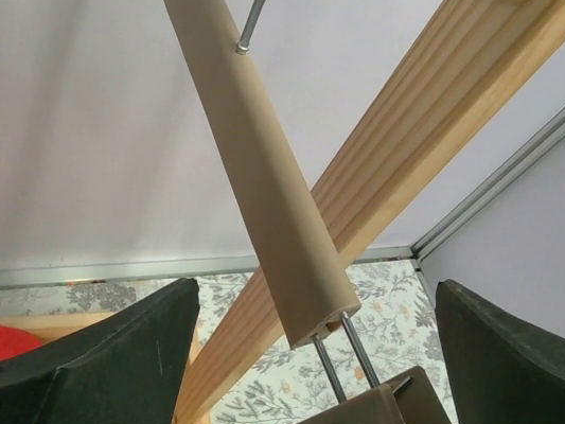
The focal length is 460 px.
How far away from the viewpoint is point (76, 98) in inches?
16.35

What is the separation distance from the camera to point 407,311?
2.655ft

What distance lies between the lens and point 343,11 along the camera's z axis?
420 millimetres

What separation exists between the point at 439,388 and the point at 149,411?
734 millimetres

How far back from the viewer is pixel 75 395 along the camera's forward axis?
7.8 centimetres

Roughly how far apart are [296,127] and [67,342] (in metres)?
0.459

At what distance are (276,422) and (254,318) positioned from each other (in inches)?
12.61

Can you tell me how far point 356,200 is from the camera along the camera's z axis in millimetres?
238

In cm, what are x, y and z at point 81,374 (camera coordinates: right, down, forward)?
(-3.4, 2.8, 8.0)

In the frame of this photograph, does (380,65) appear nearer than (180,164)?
Yes

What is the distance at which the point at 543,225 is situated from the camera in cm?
72.2

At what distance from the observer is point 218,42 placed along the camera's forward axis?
0.611ft

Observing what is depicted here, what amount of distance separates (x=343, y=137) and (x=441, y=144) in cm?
38.9

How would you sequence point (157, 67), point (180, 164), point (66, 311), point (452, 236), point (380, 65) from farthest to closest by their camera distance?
point (452, 236) > point (66, 311) > point (180, 164) > point (380, 65) > point (157, 67)

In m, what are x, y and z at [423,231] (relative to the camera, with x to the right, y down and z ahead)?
(0.285, 0.040, 0.898)

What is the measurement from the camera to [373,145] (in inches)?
8.94

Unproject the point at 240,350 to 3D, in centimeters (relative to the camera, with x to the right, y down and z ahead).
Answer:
(-3.4, 11.3, 37.1)

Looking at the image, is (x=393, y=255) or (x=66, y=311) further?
(x=393, y=255)

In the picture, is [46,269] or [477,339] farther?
[46,269]

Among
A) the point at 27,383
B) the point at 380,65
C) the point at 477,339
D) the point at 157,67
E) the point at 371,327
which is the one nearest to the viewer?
the point at 27,383

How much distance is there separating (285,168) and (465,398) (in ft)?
0.302

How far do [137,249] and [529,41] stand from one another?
56.8cm

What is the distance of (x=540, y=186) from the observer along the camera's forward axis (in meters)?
0.729
